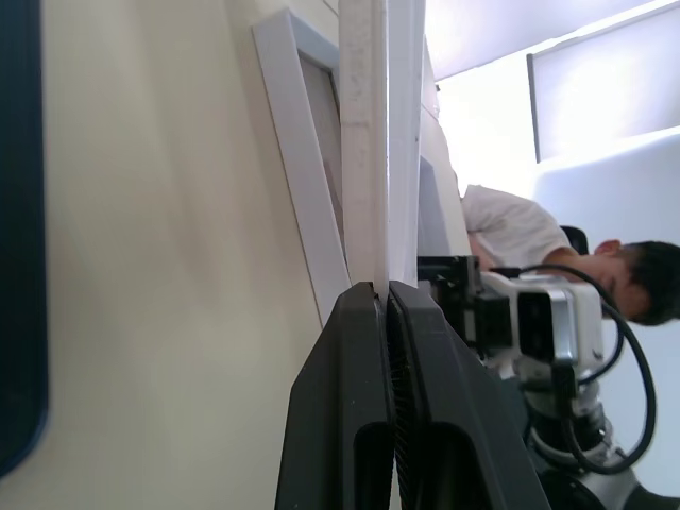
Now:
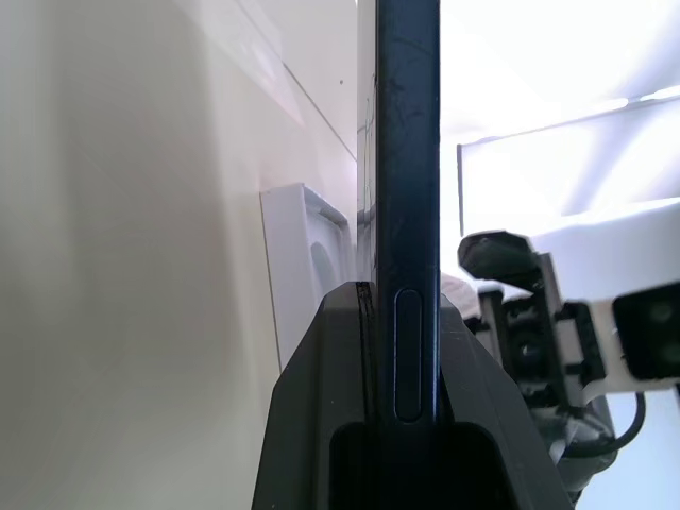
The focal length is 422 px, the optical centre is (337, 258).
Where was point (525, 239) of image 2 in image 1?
moved
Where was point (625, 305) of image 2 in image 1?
moved
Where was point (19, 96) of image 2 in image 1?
out of view
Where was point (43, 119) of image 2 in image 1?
out of view
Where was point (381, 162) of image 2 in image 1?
on the gripper
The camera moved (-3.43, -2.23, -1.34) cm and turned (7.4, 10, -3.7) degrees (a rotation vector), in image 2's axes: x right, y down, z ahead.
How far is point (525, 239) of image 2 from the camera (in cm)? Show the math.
Same point in image 1: it moved, so can't triangulate
Depth ≈ 19.9 cm
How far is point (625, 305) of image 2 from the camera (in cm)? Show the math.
Same point in image 1: it moved, so can't triangulate
Depth ≈ 19.9 cm
